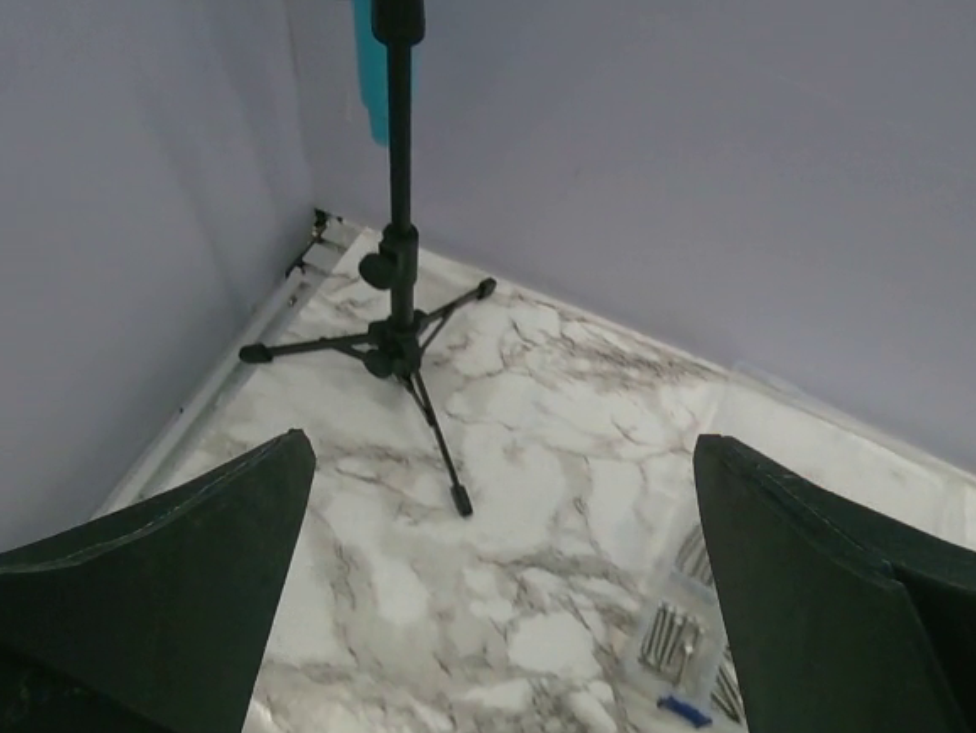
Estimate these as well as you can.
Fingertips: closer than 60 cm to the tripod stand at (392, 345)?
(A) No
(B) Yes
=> B
